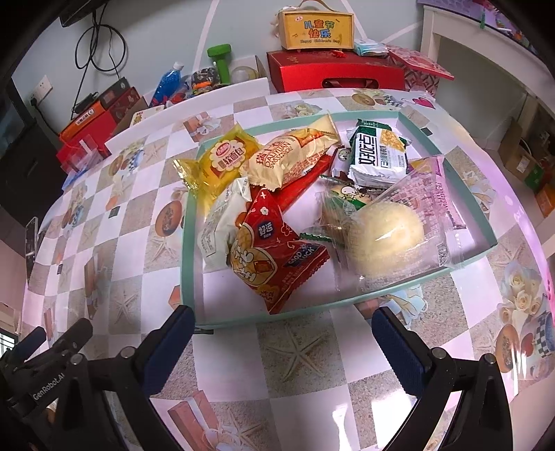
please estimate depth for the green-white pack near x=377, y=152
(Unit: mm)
About 163 mm.
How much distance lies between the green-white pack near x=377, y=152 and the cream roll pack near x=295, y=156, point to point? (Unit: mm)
About 76 mm.
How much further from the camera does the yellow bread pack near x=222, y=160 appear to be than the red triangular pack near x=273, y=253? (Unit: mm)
About 67 mm.
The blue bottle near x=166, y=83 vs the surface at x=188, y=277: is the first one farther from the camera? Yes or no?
Yes.
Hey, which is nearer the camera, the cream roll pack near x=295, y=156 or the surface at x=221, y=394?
The surface at x=221, y=394.
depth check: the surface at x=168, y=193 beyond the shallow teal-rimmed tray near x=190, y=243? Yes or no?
Yes.
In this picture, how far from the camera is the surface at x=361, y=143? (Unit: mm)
About 169 mm.
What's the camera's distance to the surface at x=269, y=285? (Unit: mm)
About 149 mm.
